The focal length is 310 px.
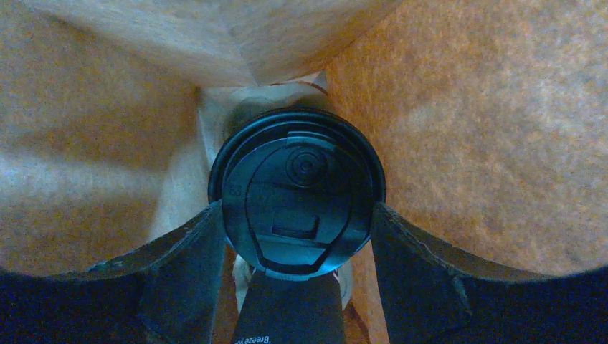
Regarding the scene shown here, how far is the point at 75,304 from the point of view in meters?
0.031

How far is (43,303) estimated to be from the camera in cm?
3.3

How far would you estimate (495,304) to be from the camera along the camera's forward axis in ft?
0.103

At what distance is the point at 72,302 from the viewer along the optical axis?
32 mm
